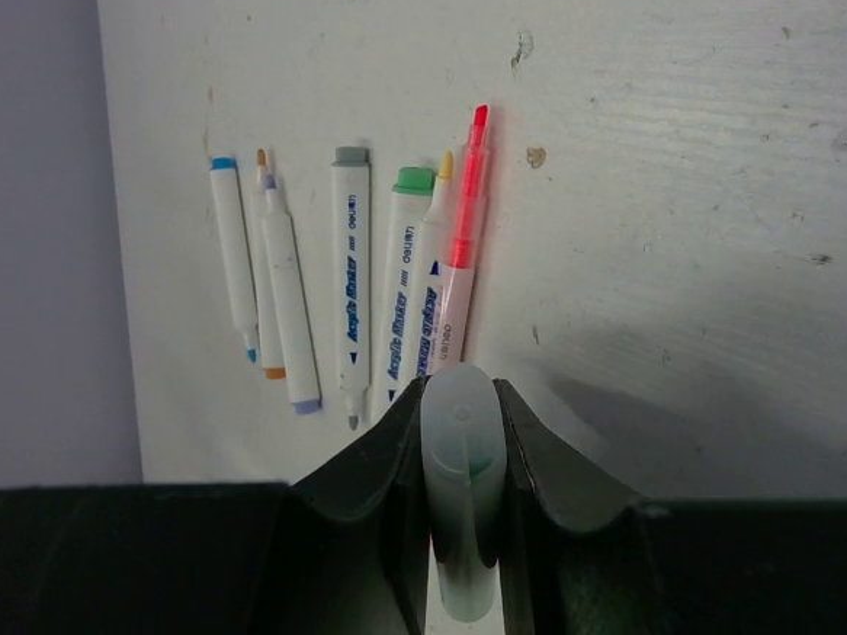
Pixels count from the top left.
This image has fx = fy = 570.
so is the blue cap near [221, 163] left of the tool tip or what
=> yes
What's the depth to the red pen (inches)? Roughly is fine. Leave out the unit.
=> 7
How far forward must the end effector still travel before its fingertips draw even with the blue cap near [221, 163] (inches)? Roughly is fine. Leave out the unit.
=> 7
